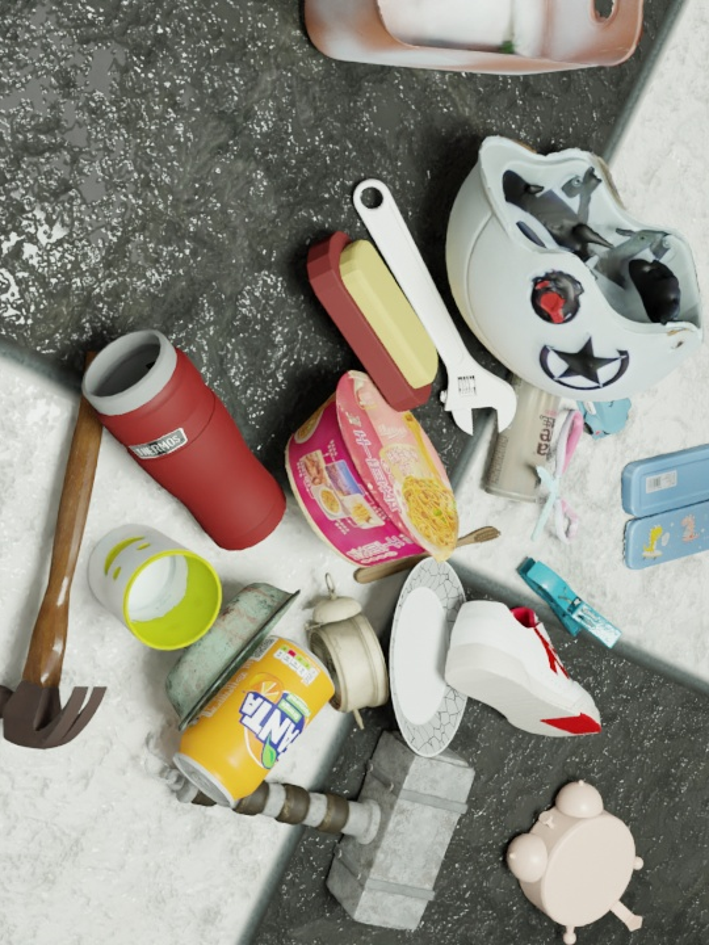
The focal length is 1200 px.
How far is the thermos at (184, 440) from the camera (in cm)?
99.3
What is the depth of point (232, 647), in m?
1.02
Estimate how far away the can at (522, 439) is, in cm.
119.3
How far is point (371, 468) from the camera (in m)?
1.02
